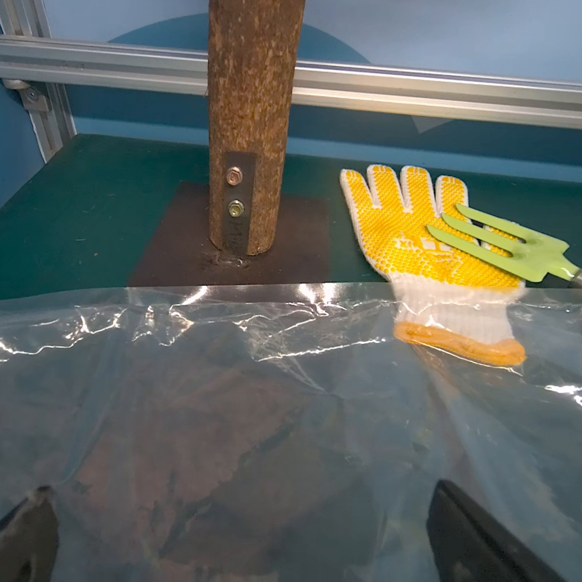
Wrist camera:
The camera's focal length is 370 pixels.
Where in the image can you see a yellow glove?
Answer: <427, 239>
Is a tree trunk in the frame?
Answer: yep
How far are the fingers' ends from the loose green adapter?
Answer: I can't answer that: there isn't a loose green adapter in the photo.
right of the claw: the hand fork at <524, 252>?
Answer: yep
